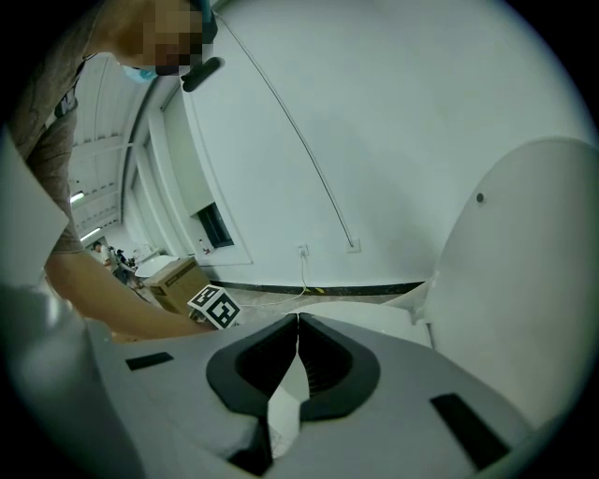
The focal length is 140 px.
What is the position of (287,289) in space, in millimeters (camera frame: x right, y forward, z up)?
(-103, 1167, -429)

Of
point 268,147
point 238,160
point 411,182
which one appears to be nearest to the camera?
point 411,182

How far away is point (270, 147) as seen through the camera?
73.1 centimetres

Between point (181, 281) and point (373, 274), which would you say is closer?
point (373, 274)

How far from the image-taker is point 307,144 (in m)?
0.660

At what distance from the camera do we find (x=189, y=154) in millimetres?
1025

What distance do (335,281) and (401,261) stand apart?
45.7 cm

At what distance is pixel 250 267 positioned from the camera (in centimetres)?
124.1

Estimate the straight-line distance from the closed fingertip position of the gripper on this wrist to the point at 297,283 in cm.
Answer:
106.4

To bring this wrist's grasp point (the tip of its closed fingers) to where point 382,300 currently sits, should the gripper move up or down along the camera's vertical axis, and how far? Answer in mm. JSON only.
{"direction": "down", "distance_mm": 356}

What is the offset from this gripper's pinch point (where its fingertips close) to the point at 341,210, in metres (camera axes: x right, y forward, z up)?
(0.235, 0.649, 0.212)

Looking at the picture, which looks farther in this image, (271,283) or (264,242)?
(271,283)

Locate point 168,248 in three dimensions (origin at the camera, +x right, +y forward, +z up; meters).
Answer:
(-2.180, 1.852, -0.147)

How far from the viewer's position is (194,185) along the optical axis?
1.159 metres

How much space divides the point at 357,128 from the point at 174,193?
187.5 centimetres

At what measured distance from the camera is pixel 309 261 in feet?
3.219

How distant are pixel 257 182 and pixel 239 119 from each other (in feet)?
1.482

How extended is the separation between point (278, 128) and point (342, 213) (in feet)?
1.975

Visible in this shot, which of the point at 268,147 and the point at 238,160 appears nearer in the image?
the point at 268,147

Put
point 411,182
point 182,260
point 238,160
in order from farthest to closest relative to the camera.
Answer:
point 182,260 > point 238,160 > point 411,182

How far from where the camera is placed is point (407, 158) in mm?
522

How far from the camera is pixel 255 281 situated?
4.295ft

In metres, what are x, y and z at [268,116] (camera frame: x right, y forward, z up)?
(-0.182, 0.648, 0.706)

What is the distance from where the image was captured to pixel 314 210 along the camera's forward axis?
0.811 m

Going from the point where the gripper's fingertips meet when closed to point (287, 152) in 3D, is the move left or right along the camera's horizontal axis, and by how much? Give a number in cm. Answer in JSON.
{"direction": "left", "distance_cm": 6.0}

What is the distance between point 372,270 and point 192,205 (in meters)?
1.790

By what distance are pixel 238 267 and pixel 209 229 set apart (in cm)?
70.4
